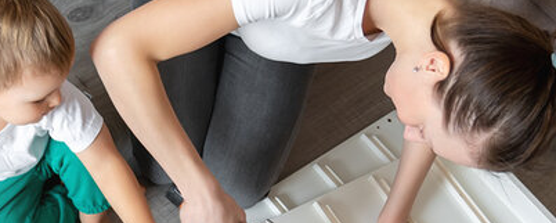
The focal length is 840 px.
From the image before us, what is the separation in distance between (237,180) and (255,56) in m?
0.24

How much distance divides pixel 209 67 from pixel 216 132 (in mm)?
135

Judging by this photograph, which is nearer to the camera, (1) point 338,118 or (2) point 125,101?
(2) point 125,101

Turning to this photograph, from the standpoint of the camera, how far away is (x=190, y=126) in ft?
4.81

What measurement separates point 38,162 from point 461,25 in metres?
0.73

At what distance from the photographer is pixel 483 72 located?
0.93 metres

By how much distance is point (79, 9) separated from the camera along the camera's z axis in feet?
5.75

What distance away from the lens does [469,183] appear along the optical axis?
1547mm

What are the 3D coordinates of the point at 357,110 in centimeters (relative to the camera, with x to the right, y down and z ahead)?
(16, 0, 178)

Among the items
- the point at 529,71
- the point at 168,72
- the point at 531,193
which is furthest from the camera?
the point at 531,193

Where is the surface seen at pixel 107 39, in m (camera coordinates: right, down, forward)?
(-0.22, -0.09, 1.04)

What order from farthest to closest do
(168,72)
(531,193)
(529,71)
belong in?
(531,193) > (168,72) > (529,71)

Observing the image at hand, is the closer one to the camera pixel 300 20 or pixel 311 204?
pixel 300 20

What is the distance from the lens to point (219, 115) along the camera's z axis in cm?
146

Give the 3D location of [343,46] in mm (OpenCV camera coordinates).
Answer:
(85, -86, 1140)

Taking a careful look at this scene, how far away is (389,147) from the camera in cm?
164

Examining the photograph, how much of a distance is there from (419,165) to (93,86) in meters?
0.67

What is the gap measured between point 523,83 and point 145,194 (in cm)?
82

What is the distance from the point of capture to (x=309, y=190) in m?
1.56

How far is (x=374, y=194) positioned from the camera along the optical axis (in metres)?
1.48

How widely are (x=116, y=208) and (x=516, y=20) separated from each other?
23.8 inches

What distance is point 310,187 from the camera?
156 centimetres

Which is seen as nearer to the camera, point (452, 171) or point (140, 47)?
point (140, 47)
